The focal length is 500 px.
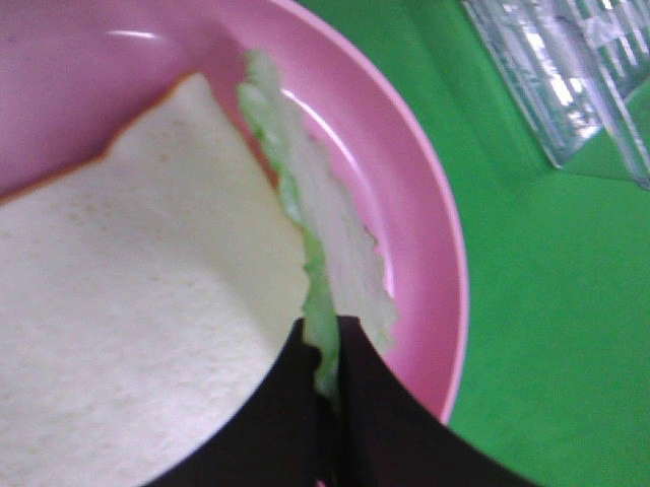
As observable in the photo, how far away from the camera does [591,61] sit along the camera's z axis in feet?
0.59

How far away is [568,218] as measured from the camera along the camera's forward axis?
249mm

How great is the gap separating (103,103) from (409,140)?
9.9cm

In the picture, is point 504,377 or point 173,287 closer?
point 173,287

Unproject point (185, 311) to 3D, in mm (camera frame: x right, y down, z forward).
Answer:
(-41, 27, 148)

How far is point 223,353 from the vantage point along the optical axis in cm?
15.3

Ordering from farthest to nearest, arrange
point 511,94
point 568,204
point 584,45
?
point 568,204
point 511,94
point 584,45

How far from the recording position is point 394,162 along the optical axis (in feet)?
0.59

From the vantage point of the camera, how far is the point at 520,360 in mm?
243

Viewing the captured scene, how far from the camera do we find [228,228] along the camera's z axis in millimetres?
151

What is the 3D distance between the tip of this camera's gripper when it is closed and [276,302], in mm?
40

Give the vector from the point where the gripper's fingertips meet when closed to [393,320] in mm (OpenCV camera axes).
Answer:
(27, 7, 74)

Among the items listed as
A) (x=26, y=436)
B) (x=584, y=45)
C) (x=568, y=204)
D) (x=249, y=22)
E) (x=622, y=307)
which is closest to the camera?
(x=26, y=436)

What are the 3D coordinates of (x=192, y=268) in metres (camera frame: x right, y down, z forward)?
(-0.038, 0.014, 0.148)

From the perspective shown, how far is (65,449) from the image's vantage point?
139mm

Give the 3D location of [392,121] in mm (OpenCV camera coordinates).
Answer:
(24, -34, 171)

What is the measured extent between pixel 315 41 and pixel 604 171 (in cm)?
13.7

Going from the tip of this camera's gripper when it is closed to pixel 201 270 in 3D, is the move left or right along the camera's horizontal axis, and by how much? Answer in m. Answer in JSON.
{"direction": "left", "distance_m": 0.036}

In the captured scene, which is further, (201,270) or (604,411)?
(604,411)

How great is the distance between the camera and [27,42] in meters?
0.14

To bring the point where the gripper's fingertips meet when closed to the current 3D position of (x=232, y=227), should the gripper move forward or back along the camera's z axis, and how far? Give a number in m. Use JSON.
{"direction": "forward", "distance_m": 0.030}

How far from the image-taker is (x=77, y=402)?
139 millimetres

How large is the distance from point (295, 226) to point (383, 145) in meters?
0.05

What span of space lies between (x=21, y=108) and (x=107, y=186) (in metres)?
0.04

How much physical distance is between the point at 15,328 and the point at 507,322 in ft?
0.65

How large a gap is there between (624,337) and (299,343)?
24.2 centimetres

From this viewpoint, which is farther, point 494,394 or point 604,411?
point 604,411
